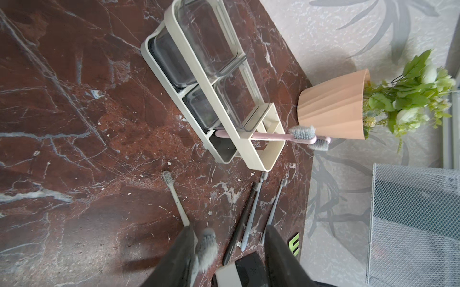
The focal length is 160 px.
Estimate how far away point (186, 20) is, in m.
0.162
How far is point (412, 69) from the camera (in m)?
0.419
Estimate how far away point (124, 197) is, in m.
0.214
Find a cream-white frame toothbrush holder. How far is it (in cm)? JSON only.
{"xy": [259, 159], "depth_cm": 23.3}
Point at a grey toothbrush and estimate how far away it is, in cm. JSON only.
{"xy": [283, 183], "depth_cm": 49.9}
